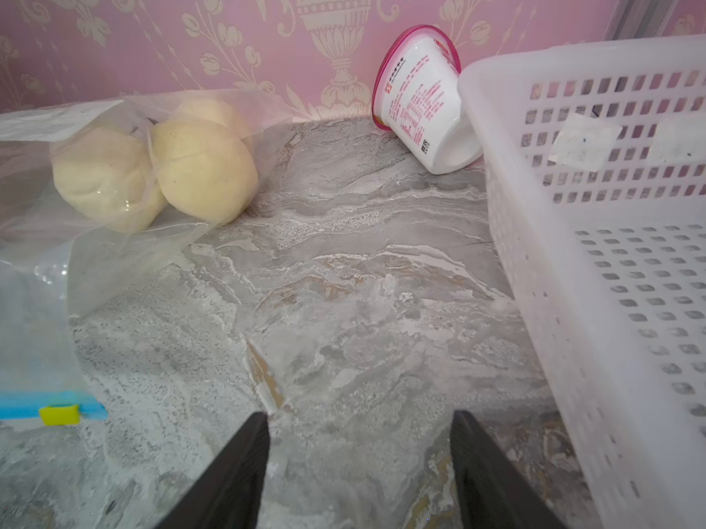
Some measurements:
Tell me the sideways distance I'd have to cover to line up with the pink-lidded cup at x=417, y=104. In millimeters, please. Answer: 51 right
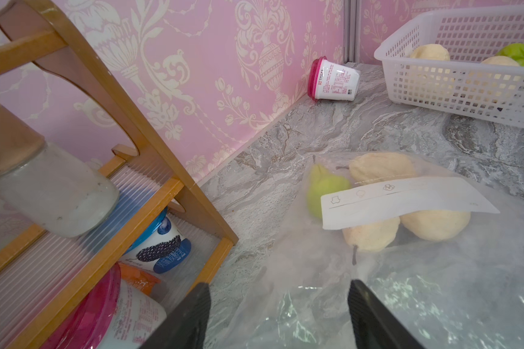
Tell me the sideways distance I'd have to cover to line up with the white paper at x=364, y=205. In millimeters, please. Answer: 82 right
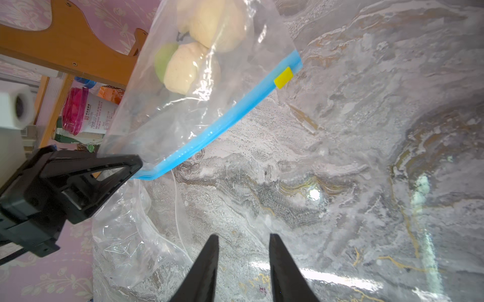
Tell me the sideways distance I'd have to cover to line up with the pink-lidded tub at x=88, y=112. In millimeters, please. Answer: 322 left
